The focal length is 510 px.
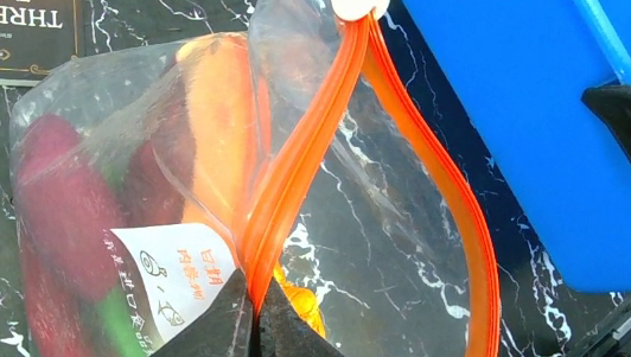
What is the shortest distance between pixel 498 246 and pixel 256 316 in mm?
461

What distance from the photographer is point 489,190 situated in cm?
53.9

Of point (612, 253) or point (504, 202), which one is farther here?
point (504, 202)

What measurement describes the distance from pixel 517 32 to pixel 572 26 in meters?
0.046

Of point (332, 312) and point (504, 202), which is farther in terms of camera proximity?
point (504, 202)

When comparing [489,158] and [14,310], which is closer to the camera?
[14,310]

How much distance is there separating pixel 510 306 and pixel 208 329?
48.1cm

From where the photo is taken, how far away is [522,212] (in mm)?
554

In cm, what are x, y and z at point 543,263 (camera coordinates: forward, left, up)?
(55.2, -23.6, -9.0)

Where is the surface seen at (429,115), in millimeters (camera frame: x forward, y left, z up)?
(523, -111, 60)

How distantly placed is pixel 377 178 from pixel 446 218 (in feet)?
0.272

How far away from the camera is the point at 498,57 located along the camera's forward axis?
1.479 ft

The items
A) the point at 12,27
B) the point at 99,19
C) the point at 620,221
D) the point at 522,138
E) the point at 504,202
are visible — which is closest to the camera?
the point at 12,27

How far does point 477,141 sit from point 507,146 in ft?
0.177

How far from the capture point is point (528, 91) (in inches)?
17.37

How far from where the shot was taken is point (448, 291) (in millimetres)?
488

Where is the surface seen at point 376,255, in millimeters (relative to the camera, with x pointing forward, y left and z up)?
(461, -53, -69)

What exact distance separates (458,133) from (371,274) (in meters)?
0.179

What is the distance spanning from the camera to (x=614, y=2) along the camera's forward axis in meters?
0.586

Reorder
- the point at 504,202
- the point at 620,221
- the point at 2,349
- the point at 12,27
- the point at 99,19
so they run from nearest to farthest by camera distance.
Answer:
the point at 2,349, the point at 12,27, the point at 99,19, the point at 620,221, the point at 504,202

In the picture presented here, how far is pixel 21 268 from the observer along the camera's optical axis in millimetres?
327

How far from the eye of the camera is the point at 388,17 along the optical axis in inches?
20.70

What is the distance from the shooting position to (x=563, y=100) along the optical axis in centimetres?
41.2
